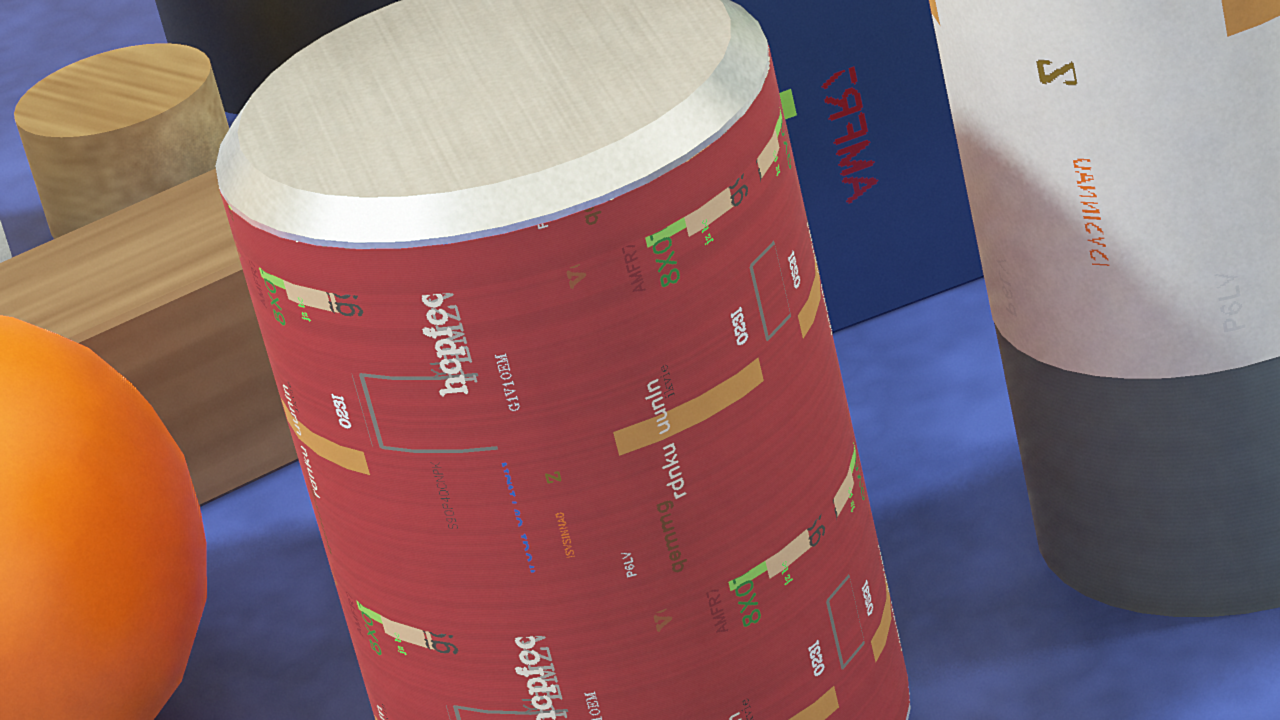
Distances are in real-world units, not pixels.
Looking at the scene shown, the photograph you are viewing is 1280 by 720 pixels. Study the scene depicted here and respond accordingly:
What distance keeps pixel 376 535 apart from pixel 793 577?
0.06m

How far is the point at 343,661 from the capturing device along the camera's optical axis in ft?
2.09

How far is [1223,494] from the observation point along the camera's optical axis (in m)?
0.59

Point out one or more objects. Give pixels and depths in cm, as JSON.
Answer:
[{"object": "cylinder", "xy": [119, 130], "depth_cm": 77.1}]

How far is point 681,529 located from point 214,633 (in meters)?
0.14

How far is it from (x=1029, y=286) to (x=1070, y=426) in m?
0.02

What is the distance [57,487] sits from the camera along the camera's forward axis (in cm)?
58.5

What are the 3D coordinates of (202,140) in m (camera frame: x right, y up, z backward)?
(-0.082, 0.041, -0.781)

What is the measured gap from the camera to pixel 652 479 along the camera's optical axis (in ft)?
1.75

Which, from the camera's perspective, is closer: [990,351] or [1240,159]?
[1240,159]

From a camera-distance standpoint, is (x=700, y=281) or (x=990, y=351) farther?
(x=990, y=351)

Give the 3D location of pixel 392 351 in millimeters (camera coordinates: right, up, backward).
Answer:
(-31, 1, -525)

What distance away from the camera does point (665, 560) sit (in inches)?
21.17

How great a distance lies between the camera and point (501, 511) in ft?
1.75

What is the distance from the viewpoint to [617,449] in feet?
1.74

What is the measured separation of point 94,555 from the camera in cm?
58.6

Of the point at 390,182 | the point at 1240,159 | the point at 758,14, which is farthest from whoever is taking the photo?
the point at 758,14
